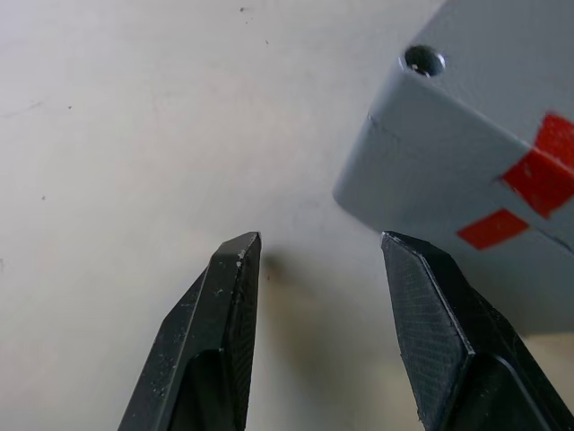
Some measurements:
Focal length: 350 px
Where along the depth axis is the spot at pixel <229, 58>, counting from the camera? That's 12.9 cm.
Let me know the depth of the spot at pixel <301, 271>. It's roughly 10.3 cm from the lens.
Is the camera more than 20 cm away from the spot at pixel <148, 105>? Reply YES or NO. NO.
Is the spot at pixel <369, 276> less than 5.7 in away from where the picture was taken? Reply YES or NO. YES.
